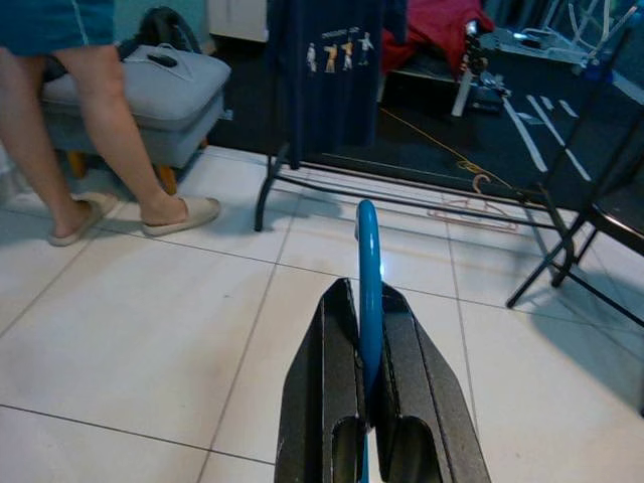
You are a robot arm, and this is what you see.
nearer the camera, point x=549, y=204 or point x=290, y=151: Point x=290, y=151.
nearest pick (point x=175, y=441, point x=559, y=348): Point x=175, y=441.
point x=289, y=203 depth: 54.1 inches.
estimated depth of point x=52, y=287: 39.2 inches.
